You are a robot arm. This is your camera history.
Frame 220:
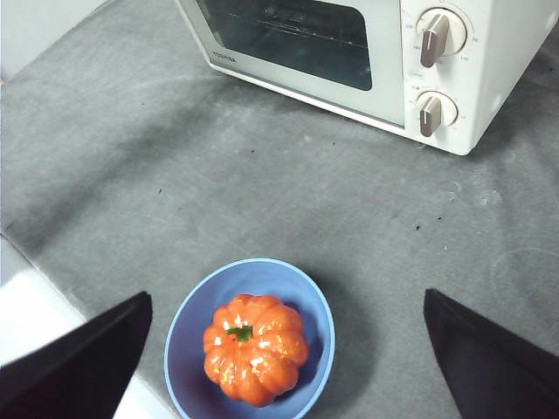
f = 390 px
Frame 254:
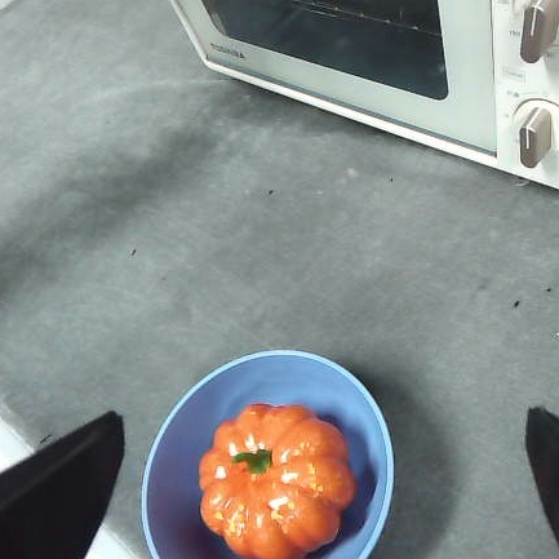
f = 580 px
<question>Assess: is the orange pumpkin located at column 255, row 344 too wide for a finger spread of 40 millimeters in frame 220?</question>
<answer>Yes</answer>
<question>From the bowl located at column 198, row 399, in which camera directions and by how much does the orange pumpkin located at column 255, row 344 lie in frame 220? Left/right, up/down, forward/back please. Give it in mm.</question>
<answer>right: 45; up: 46; back: 12</answer>
